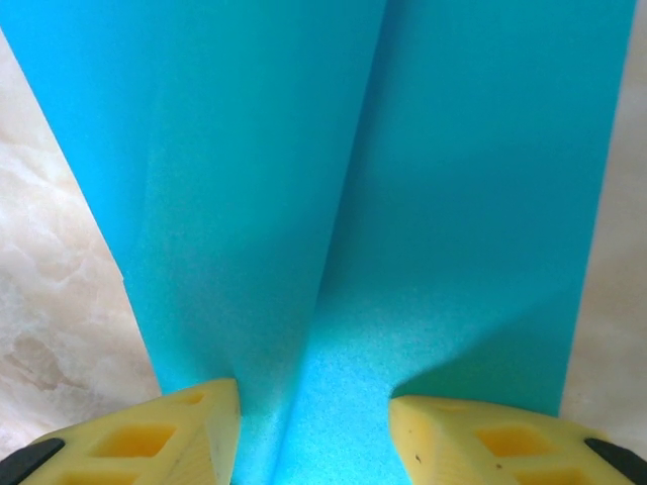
Could you estimate how far point <252, 173> is from the camera? Round it. Say it as you would aloud.
Answer:
Seven centimetres
Estimate the extra distance from the camera to point <221, 363> compared with point <577, 382>. Round it. Say it as you would aloud.
Answer:
Three centimetres
Estimate the depth separation of point <9, 270> relative to point <526, 239>. Round it. Say it as you would aloud.
Answer:
Six centimetres
Of the two, point <168, 325> and point <184, 447>, which one is farther back?
Answer:
Point <168, 325>
